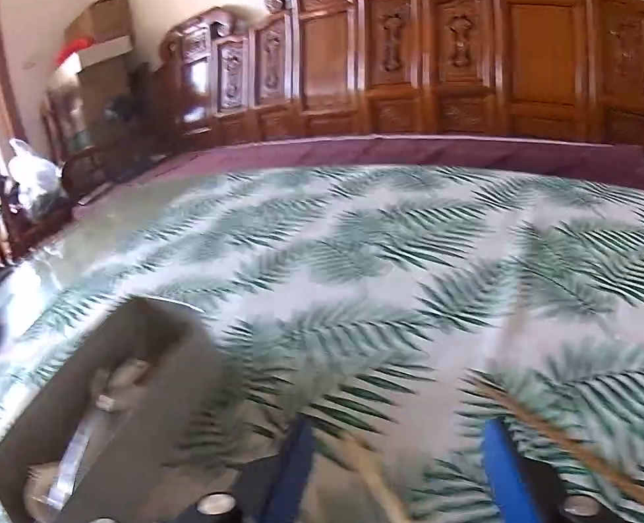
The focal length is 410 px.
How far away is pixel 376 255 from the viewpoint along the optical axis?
397 millimetres

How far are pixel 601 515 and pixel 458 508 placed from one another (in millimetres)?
143

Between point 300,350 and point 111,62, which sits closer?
point 300,350

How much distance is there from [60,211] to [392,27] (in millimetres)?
1561

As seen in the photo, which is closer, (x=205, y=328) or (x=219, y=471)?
(x=219, y=471)

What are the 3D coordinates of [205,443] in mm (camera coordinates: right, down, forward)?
(-84, 119, 249)

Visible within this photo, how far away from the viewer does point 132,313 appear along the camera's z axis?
0.34m

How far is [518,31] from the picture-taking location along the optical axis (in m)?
0.93

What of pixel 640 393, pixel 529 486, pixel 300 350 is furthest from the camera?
pixel 300 350

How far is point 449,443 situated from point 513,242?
0.765 feet

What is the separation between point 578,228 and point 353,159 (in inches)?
29.86

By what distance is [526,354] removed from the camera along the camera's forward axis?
0.25m

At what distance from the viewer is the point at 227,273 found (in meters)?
0.44

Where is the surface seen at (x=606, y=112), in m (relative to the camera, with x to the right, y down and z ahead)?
(0.741, -0.450, 0.860)

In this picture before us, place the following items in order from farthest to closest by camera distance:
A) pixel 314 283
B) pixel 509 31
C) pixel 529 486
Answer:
pixel 509 31, pixel 314 283, pixel 529 486

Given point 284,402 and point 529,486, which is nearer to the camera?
point 529,486

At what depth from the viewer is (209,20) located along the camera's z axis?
151.3 cm

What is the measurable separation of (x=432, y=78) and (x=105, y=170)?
149.6cm

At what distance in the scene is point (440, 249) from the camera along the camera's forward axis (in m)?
0.38

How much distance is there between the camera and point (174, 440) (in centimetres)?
24.8

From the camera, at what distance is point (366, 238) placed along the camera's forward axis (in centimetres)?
43.3

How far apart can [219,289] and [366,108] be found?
3.418ft

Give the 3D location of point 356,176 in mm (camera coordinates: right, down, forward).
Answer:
(48, -128, 603)
